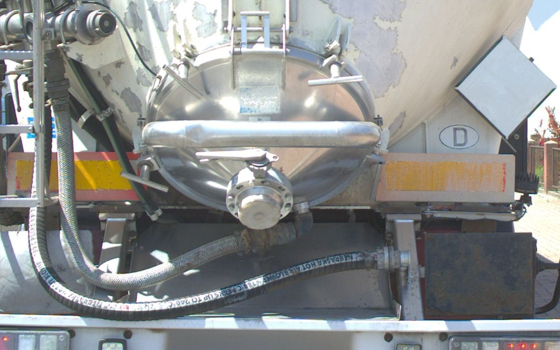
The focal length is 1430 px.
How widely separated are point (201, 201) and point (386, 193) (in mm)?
744

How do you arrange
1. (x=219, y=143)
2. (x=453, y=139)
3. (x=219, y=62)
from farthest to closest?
(x=453, y=139)
(x=219, y=62)
(x=219, y=143)

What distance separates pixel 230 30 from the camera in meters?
5.02

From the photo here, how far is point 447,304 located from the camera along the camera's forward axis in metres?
5.31

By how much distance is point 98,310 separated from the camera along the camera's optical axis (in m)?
5.27

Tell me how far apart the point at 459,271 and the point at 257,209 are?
87 cm

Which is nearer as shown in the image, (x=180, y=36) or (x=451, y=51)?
(x=180, y=36)

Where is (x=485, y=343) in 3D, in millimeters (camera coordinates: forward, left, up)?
(5043, -726, -590)

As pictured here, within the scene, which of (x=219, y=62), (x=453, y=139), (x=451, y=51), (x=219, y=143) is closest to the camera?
(x=219, y=143)

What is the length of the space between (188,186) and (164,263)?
381mm

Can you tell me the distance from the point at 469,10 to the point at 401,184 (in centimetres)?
75

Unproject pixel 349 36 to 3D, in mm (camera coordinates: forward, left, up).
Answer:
(5047, -245, 487)

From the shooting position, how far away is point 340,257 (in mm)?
5763

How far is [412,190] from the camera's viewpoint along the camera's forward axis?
223 inches

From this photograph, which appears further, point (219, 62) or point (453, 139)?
point (453, 139)

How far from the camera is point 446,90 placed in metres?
5.55

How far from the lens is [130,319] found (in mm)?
5029

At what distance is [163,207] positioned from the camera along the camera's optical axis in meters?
5.70

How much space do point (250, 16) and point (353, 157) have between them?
25.4 inches

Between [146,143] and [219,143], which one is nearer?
[219,143]

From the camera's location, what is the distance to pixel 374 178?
5456 millimetres

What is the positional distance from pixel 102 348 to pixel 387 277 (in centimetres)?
106

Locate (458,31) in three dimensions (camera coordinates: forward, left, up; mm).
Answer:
(5414, -681, 543)
